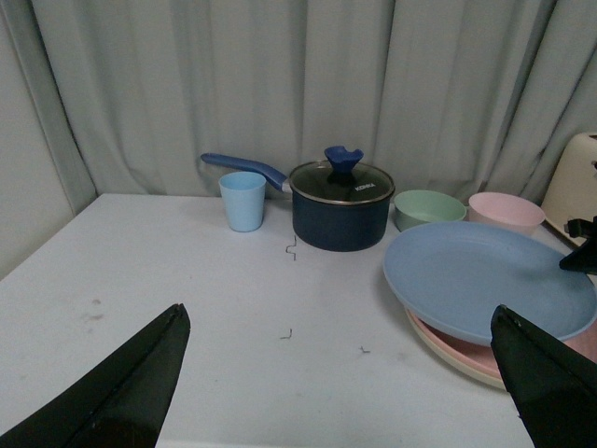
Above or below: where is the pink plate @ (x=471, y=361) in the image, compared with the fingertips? below
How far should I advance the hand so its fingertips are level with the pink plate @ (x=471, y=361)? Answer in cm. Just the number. 17
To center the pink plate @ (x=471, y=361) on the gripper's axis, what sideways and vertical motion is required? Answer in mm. right 161, down 223
